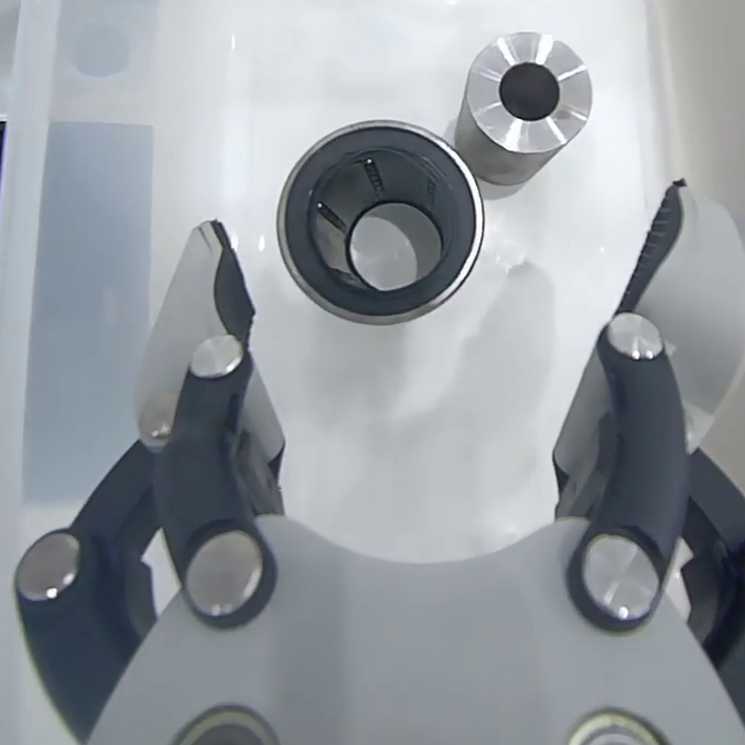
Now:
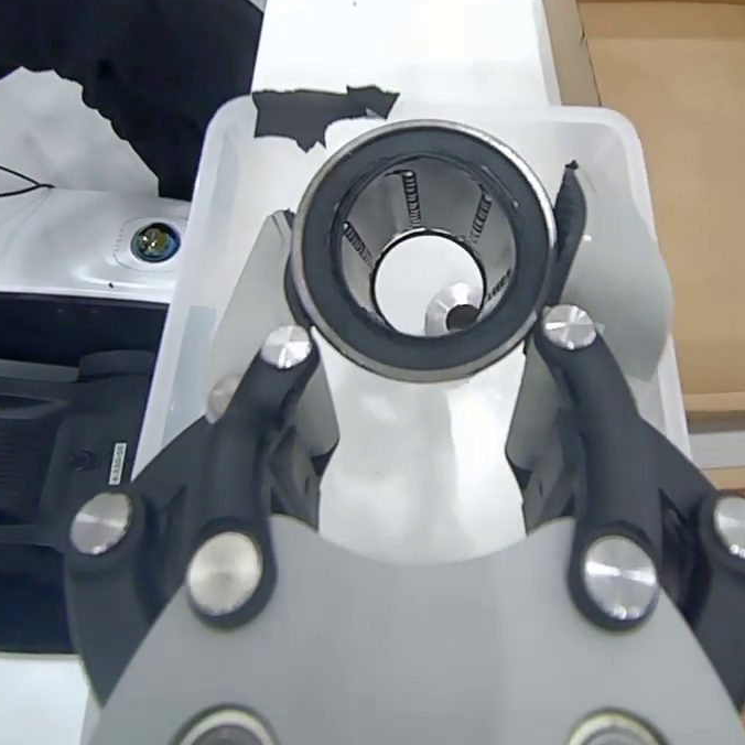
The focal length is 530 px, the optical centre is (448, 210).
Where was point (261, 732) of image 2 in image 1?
on the gripper
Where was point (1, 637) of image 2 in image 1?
hidden
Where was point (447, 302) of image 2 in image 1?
[501, 62]
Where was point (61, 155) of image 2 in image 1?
out of view
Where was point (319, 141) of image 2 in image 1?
out of view
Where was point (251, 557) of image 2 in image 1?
on the gripper
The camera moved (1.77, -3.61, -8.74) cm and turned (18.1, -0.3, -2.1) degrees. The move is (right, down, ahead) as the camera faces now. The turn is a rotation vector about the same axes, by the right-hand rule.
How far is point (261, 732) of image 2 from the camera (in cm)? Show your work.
Match in image 1: it moves with the camera, so can't triangulate
Depth ≈ 4.5 cm
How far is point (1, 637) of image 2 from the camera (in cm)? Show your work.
Match in image 1: hidden, so can't triangulate
Depth ≈ 41.1 cm
